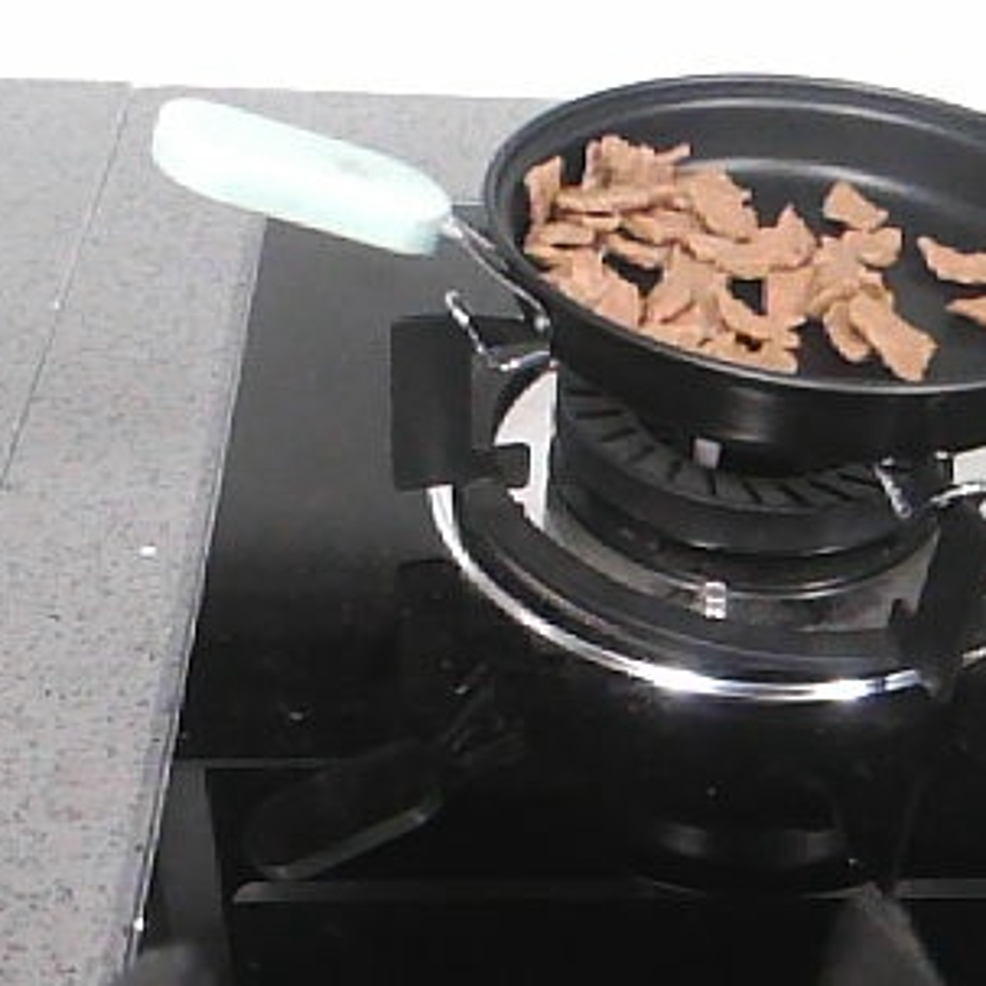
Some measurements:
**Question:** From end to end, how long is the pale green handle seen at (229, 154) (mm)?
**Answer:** 63 mm

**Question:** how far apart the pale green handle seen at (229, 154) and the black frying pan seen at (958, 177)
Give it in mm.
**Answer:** 212 mm

